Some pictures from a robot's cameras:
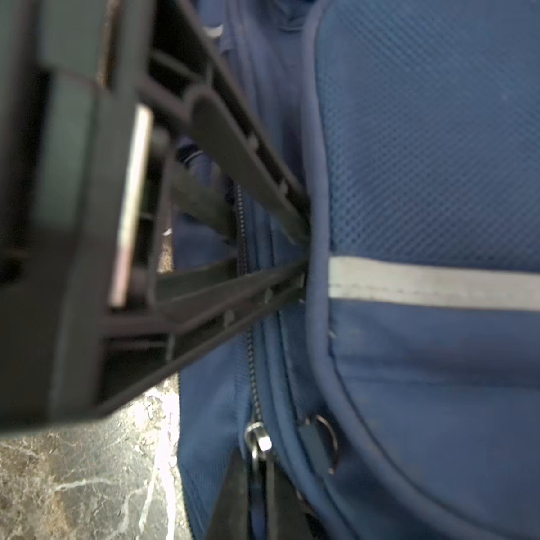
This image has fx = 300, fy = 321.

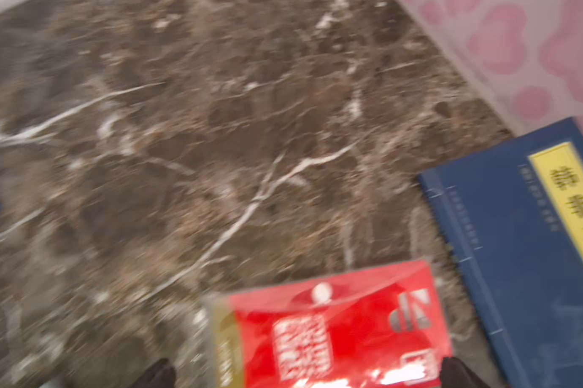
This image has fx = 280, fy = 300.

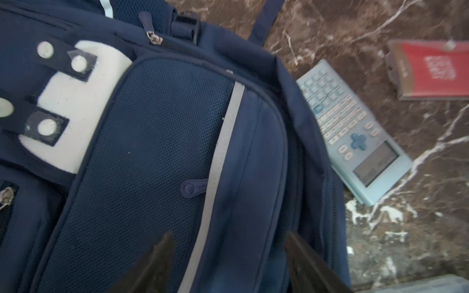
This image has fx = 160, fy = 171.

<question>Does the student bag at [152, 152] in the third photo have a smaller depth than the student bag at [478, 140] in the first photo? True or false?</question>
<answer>False</answer>
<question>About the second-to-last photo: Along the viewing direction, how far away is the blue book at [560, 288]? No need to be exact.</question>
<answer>206 millimetres</answer>
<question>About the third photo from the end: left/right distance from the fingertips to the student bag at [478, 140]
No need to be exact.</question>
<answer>Right by 64 millimetres</answer>
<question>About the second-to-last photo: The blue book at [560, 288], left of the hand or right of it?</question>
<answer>Right</answer>
